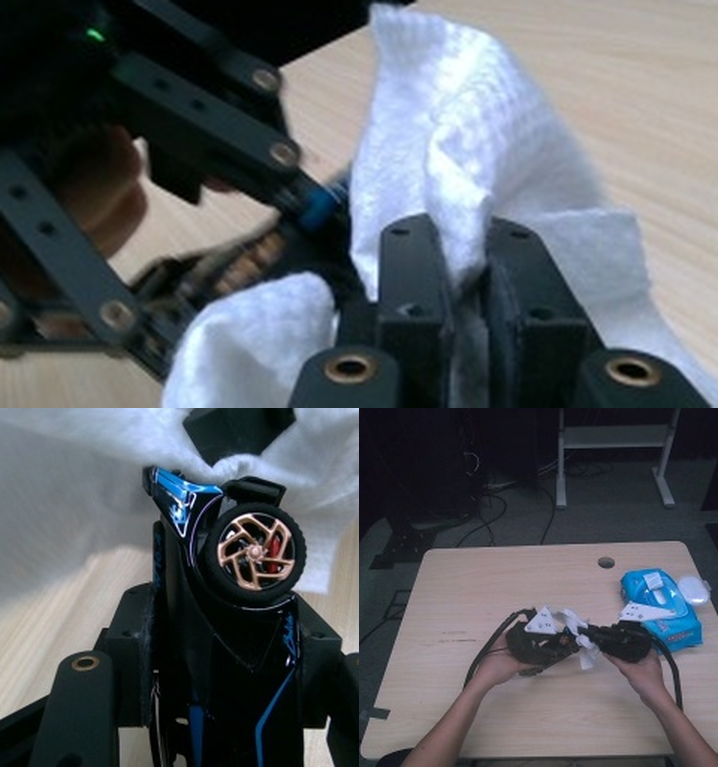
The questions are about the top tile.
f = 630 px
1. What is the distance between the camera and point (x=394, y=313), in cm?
~7.4 centimetres
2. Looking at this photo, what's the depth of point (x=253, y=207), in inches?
~14.9 inches
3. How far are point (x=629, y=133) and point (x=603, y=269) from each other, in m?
~0.242 metres
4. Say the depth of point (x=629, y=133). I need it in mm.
~335 millimetres
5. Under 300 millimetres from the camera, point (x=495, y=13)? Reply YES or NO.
NO
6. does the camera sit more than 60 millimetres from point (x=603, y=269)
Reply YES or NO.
YES
